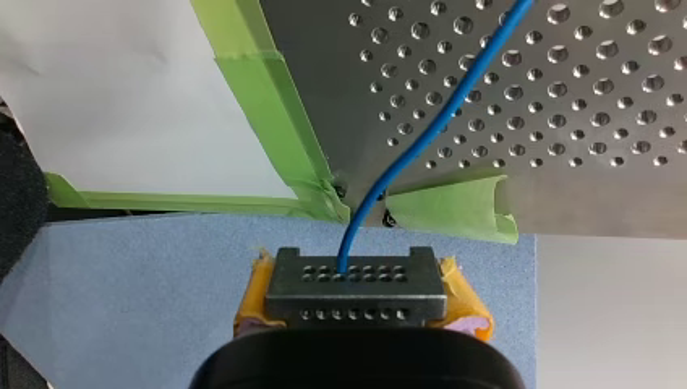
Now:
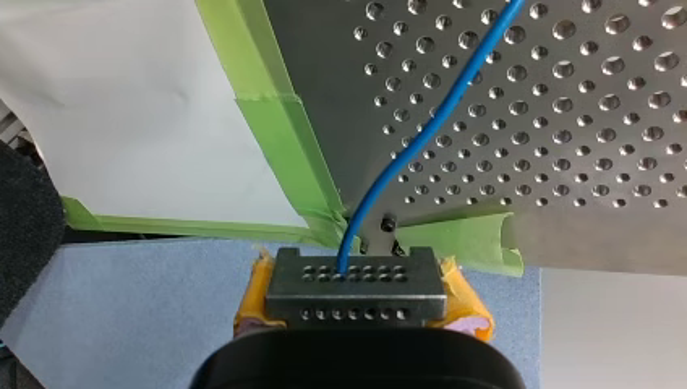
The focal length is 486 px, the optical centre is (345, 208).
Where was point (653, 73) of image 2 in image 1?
[653, 15]
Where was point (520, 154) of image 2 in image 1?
[514, 111]
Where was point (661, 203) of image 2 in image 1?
[661, 160]
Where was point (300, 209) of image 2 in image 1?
[288, 179]
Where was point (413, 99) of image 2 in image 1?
[401, 53]
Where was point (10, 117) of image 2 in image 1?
out of view
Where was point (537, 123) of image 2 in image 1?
[531, 76]
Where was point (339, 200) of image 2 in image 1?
[327, 167]
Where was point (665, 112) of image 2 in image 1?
[666, 59]
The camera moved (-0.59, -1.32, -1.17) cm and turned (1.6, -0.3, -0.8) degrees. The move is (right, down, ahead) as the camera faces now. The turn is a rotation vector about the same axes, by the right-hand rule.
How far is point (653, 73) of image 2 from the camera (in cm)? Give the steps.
In image 1: (653, 15)
Lens distortion: small
Corrected for the turn = (653, 15) rotated by (-1.6, 0.3, 0.8) degrees = (656, 34)
Disparity in y = 34 - 73 = -39 px
Pixels from centre = 34 - 208 = -174 px
Depth = (focal length × move down - pixels from centre × move ahead) / disparity = (486 × (-1.32) - (-174) × (-1.17)) / (-39) = (-641.52 - 203.58) / (-39) = -845.1 / (-39) = 21.7 cm
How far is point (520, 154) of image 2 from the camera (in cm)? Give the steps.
In image 1: (514, 111)
Lens distortion: small
Corrected for the turn = (514, 111) rotated by (-1.6, 0.3, 0.8) degrees = (517, 127)
Disparity in y = 127 - 154 = -27 px
Pixels from centre = 127 - 208 = -81 px
Depth = (focal length × move down - pixels from centre × move ahead) / disparity = (486 × (-1.32) - (-81) × (-1.17)) / (-27) = (-641.52 - 94.77) / (-27) = -736.29 / (-27) = 27.3 cm
